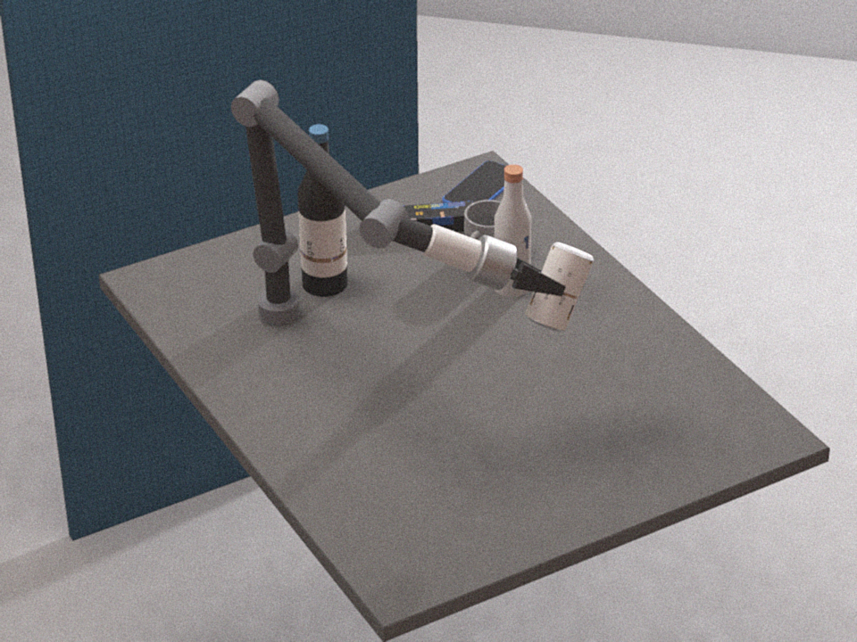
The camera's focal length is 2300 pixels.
Prompt: I want to know how far the point at (506, 372) is from the camera.
Response: I'd say 3.63 meters.

Prompt: Now find how far the can at (569, 275) is from the phone at (479, 185).
Response: ~0.68 meters

Prompt: What depth does the camera see the bottle at (321, 232) at?
Response: Estimated at 3.72 meters.

Prompt: Going by depth from the camera, is the phone at (479, 185) the nearer one relative to the can at (569, 275)? (Y/N)
Response: N.

Prompt: Answer this for the image: the point at (569, 307) closer to the camera than the point at (262, 47)? (Y/N)
Response: Y.

Prompt: Distance from the bottle at (321, 232) to the point at (293, 242)?
Response: They're about 0.06 meters apart.

Prompt: How far is the point at (293, 242) from where the picture was taken?
Response: I'd estimate 3.68 meters.

Prompt: From the camera, how far is the point at (302, 116)?
Response: Somewhere near 4.28 meters.

